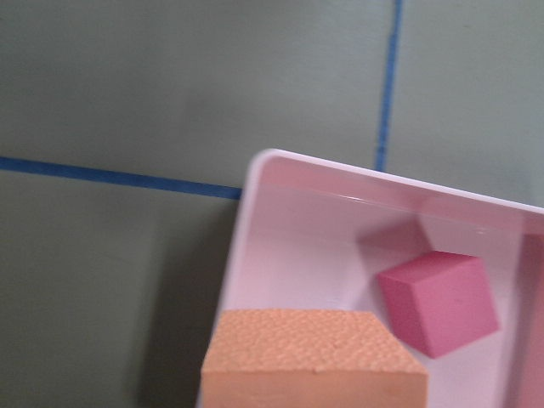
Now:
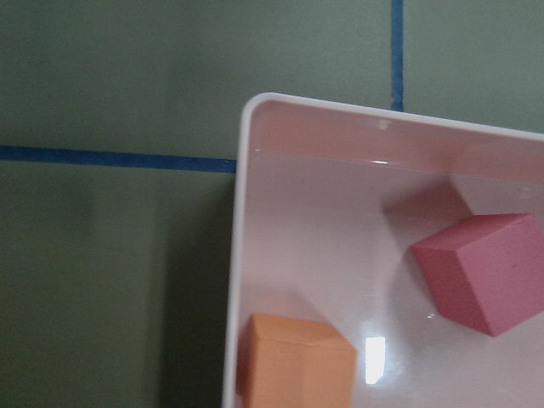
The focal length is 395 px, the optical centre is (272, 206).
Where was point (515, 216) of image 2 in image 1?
[465, 261]
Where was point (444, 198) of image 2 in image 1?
[410, 234]
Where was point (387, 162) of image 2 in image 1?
[365, 200]
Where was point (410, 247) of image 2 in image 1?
[375, 275]
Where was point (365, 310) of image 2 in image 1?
hidden
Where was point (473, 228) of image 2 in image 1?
[431, 265]
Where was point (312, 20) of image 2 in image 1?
[313, 67]
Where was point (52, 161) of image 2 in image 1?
[69, 176]
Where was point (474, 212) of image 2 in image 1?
[435, 248]
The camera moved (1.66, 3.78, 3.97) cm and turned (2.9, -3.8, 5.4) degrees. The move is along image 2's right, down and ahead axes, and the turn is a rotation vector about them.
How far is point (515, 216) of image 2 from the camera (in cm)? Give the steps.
Same point in image 1: (465, 261)
Lens distortion: small
With the camera's turn undone = (465, 261) rotated by (-2.9, 3.8, -5.4) degrees = (506, 263)
Shift in y = 263 - 216 = 47 px
Pixels from centre = 263 - 206 = 57 px
Depth = (focal length * move down - pixels from centre * move ahead) / shift = (395 * 3.78 - 57 * 3.97) / 47 = (1493.1 - 226.29) / 47 = 1266.81 / 47 = 27.0 cm
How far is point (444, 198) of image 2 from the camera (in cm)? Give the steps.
Same point in image 1: (410, 234)
Lens distortion: small
With the camera's turn undone = (410, 234) rotated by (-2.9, 3.8, -5.4) degrees = (444, 240)
Shift in y = 240 - 198 = 42 px
Pixels from centre = 240 - 206 = 34 px
Depth = (focal length * move down - pixels from centre * move ahead) / shift = (395 * 3.78 - 34 * 3.97) / 42 = (1493.1 - 134.98) / 42 = 1358.12 / 42 = 32.3 cm
